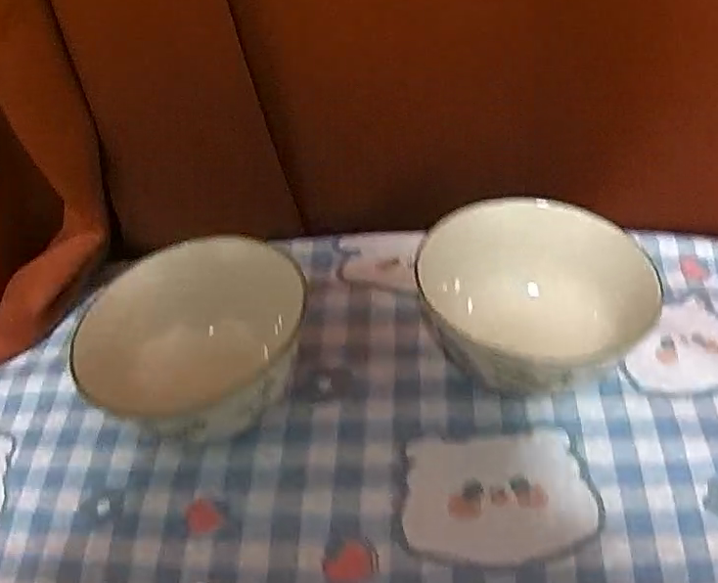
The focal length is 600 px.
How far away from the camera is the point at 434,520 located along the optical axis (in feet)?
0.901

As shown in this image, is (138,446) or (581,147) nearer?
(138,446)

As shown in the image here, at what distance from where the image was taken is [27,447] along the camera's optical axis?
13.20 inches

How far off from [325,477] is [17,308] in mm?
266

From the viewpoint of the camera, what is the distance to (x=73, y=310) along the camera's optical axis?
16.75 inches

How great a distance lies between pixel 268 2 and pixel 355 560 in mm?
307

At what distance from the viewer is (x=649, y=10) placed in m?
0.308

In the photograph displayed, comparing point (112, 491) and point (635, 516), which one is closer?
point (635, 516)

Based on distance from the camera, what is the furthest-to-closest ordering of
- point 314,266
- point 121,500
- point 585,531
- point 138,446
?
point 314,266
point 138,446
point 121,500
point 585,531

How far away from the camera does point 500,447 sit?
303mm

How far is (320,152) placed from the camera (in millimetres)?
402

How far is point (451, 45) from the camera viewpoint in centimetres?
34.3

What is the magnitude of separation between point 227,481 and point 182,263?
0.128m

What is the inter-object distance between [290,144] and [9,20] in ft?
0.661

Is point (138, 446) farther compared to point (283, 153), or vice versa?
point (283, 153)

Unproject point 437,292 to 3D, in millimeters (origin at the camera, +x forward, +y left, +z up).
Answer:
(313, -41, 0)

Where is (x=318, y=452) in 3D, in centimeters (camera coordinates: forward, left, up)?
(31.1, 2.2, -8.5)

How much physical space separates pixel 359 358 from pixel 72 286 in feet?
0.725

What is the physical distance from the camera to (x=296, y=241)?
44.7cm

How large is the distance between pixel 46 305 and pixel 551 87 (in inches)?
14.44

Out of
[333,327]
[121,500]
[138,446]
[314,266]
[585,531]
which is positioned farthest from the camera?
[314,266]

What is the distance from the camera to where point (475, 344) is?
0.263 m

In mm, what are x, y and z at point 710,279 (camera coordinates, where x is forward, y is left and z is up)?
(393, -256, 22)
